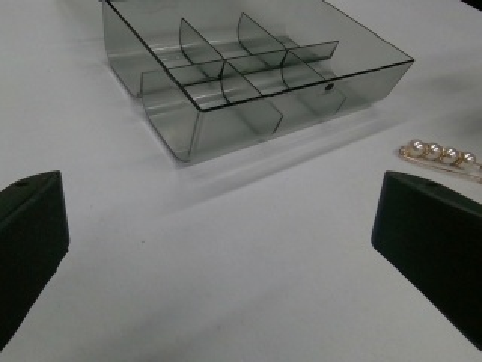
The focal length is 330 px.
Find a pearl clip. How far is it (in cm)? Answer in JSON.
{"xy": [428, 154], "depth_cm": 22.9}
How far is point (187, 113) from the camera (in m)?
0.160
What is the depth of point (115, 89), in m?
0.219
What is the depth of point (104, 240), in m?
0.151
